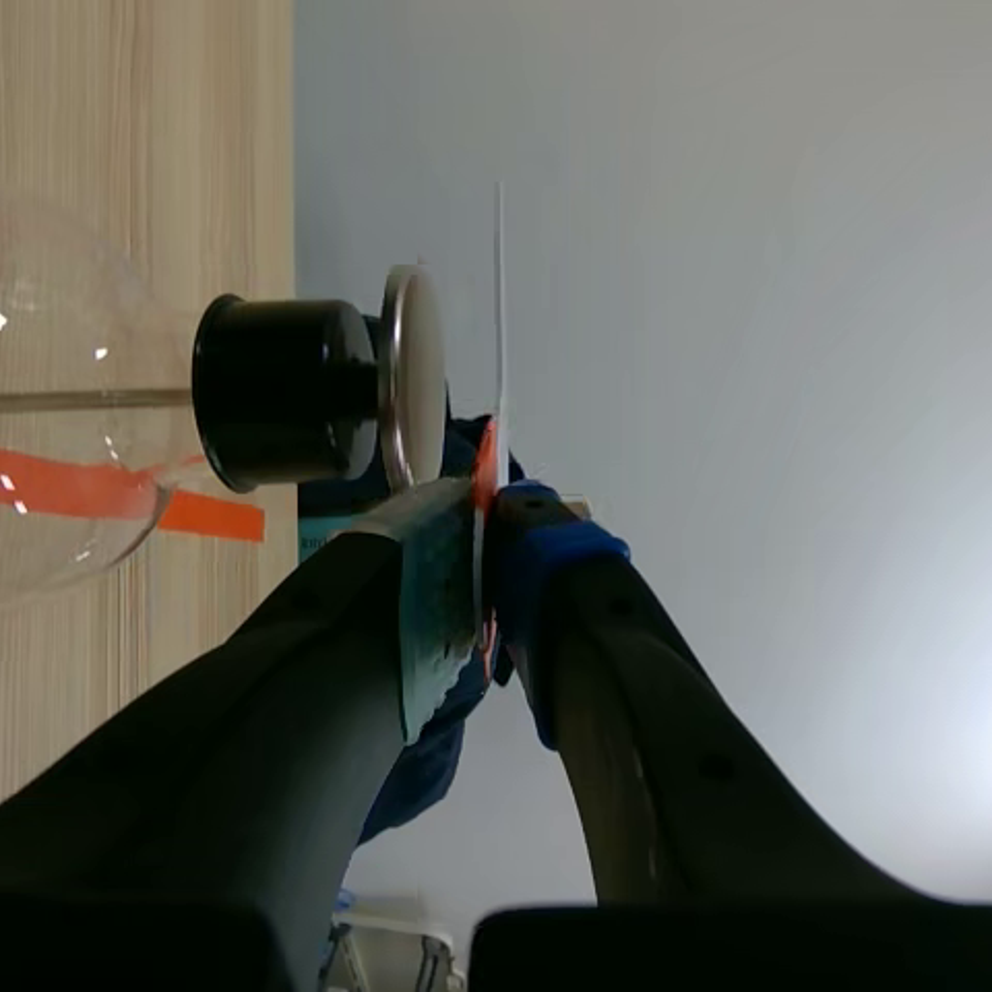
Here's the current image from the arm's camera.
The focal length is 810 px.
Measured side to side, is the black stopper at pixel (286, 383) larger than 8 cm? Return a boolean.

False

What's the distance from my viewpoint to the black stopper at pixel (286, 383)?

Approximately 147 mm

